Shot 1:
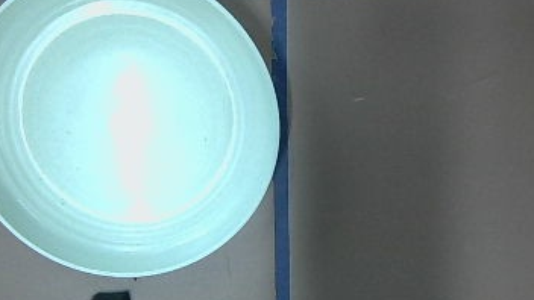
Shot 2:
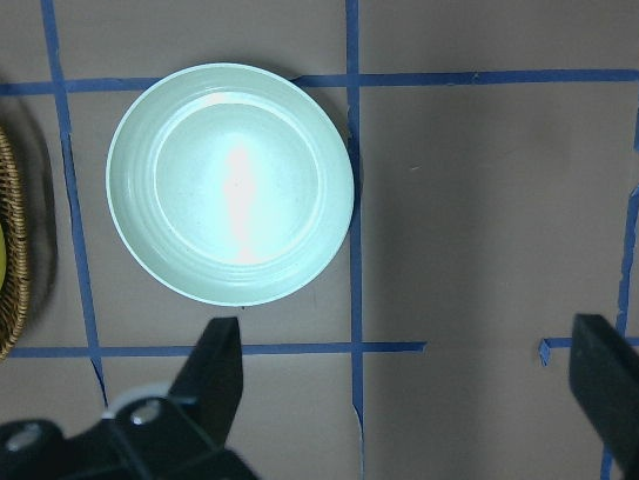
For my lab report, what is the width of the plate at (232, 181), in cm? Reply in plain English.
The plate at (232, 181) is approximately 19.8 cm in width.
